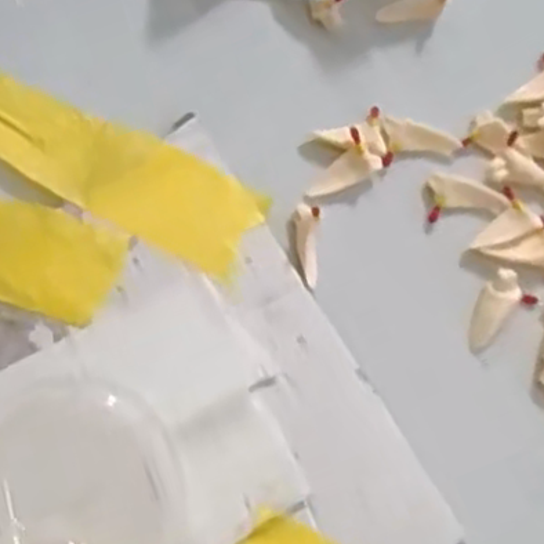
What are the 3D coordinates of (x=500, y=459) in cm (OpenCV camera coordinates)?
(4.3, 3.5, 19.2)

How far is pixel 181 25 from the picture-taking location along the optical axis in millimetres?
199

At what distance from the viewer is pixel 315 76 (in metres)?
0.20

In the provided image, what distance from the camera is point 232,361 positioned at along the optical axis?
0.18 metres

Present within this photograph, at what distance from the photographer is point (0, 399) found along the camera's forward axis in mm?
172

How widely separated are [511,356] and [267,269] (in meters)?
0.05

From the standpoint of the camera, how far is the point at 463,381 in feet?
0.64

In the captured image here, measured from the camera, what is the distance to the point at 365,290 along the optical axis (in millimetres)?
194

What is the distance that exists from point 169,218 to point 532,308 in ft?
0.25

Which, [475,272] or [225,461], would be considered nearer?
[225,461]

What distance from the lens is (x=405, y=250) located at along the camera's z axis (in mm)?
197

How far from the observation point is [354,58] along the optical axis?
0.21 m

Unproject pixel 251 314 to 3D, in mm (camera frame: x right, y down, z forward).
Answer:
(-4, 8, 185)

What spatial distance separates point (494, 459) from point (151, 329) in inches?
2.78

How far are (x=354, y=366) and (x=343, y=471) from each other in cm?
2.0

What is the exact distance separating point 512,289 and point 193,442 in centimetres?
7.1

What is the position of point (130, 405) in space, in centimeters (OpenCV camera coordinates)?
(-2.7, 2.4, 17.6)

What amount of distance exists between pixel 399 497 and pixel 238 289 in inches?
1.91

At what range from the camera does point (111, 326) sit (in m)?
0.18
